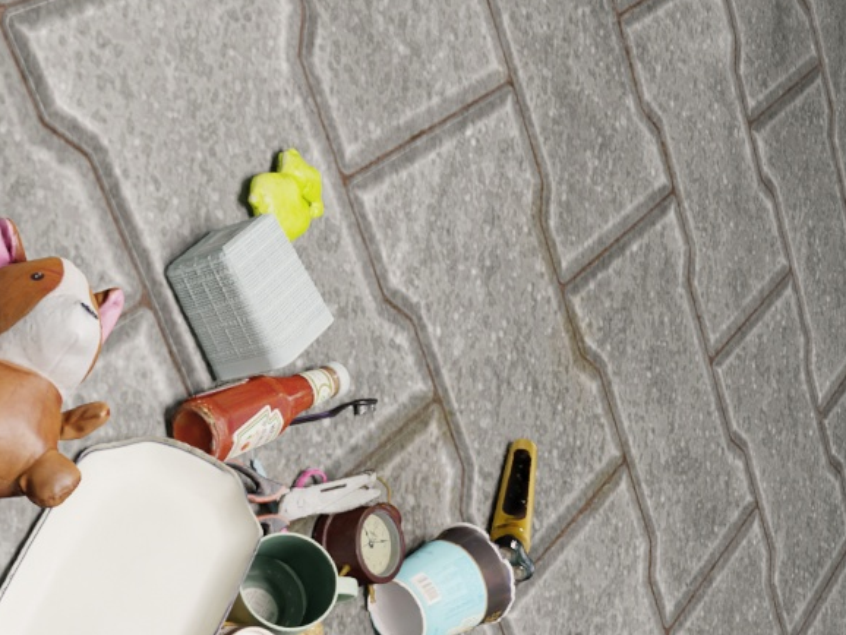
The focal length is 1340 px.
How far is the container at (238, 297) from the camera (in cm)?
115.5
